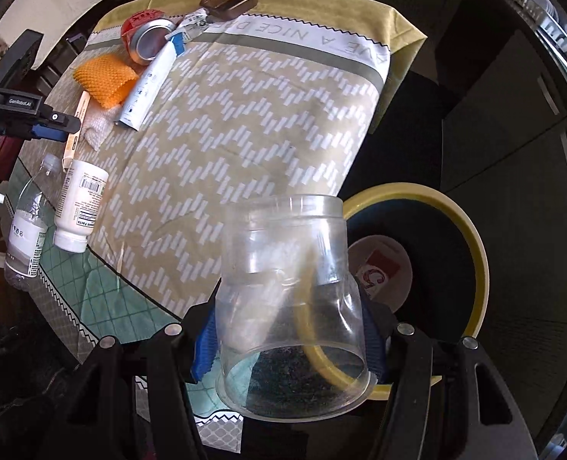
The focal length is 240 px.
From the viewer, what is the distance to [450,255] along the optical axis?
0.25 m

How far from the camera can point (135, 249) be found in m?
0.18

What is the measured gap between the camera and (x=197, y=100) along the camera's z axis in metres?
0.20

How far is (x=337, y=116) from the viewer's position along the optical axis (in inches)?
7.77

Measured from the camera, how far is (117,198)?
0.19 m

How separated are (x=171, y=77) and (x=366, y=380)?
1.070ft

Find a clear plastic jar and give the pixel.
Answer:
(287, 302)

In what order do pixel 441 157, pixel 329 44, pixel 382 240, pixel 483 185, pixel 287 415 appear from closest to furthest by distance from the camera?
pixel 287 415
pixel 329 44
pixel 382 240
pixel 483 185
pixel 441 157

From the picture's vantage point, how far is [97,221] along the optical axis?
0.633 ft

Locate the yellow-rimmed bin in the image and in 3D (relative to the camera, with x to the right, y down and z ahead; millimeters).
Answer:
[475, 250], at (227, 25, 211)

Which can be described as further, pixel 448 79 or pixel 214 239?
pixel 448 79

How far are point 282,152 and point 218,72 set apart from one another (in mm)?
131

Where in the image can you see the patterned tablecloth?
[250, 119]

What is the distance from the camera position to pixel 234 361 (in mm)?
83

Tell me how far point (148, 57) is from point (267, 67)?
0.16 meters

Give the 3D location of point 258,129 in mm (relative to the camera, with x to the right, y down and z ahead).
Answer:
(-23, -89, 195)

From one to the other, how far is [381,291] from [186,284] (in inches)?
11.28

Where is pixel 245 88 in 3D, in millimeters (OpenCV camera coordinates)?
(-38, -141, 204)

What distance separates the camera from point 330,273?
0.09m

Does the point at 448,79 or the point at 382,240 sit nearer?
the point at 382,240
